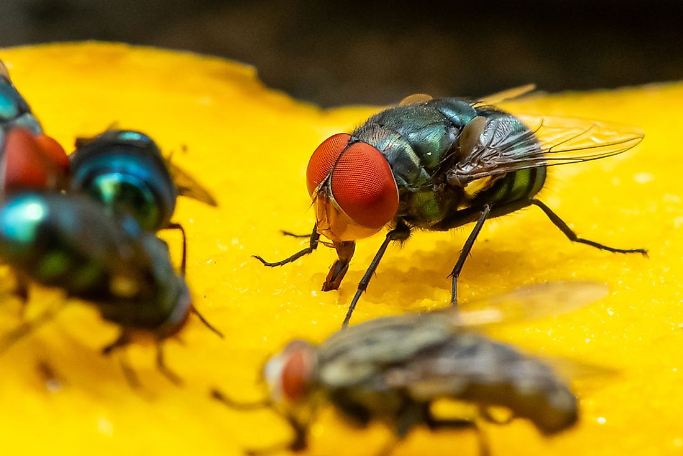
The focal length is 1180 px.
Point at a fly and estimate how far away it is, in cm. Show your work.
Location: (443, 176)
Endpoints: (257, 258), (637, 129)
Apparent span = sqrt((637 - 257)^2 + (258 - 129)^2) = 401 px
Actual span ≈ 1.2 cm
Distance from the camera = focal length * actual span / apparent span = 1180 * 1.2 / 401 = 3.5 cm
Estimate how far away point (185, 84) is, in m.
0.046
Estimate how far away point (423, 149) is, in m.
0.035
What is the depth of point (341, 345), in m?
0.026
